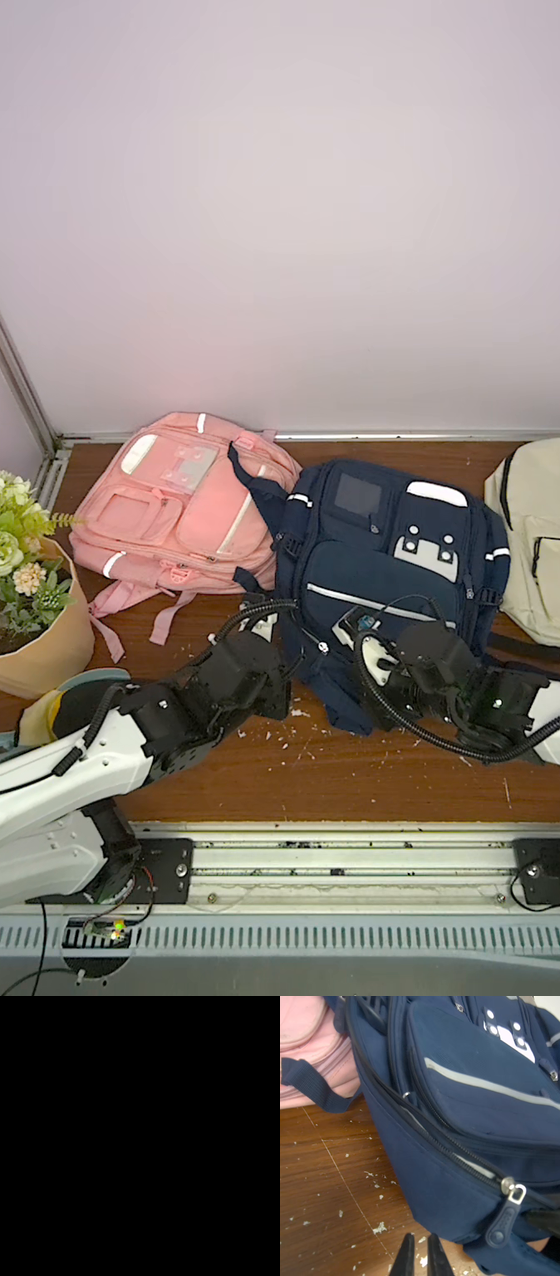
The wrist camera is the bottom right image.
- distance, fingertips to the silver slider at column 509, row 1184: 63 millimeters
